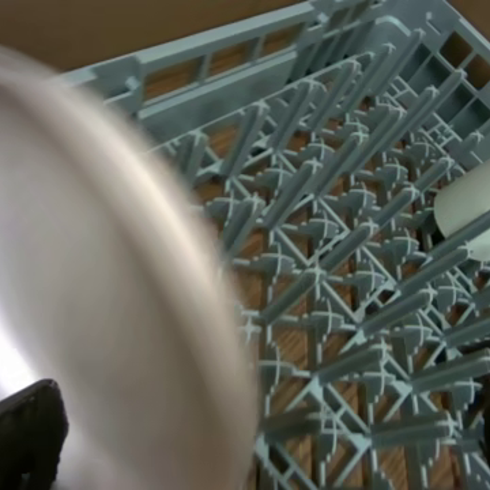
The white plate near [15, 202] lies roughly 13cm from the fingertips.
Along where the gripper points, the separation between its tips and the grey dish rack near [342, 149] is 29cm.
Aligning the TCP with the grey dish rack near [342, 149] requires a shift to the right.
